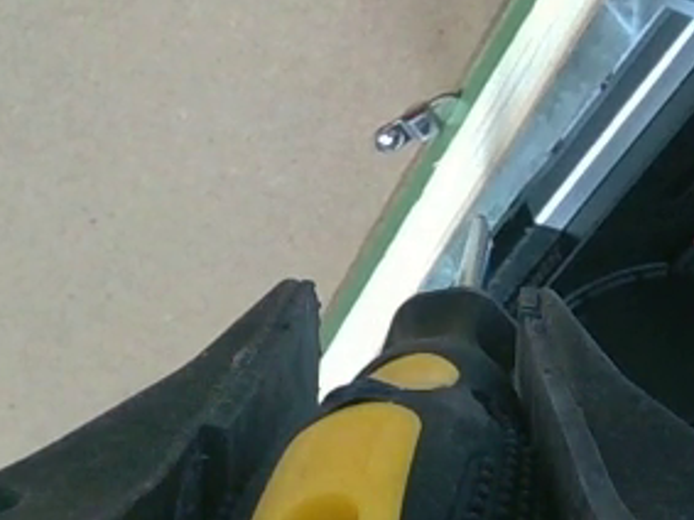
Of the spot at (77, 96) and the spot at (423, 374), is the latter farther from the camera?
no
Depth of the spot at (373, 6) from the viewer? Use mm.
233 millimetres
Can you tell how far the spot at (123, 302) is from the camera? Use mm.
288 millimetres
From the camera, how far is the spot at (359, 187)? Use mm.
271 millimetres
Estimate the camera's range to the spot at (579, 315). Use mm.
301 millimetres
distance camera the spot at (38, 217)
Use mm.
264 millimetres
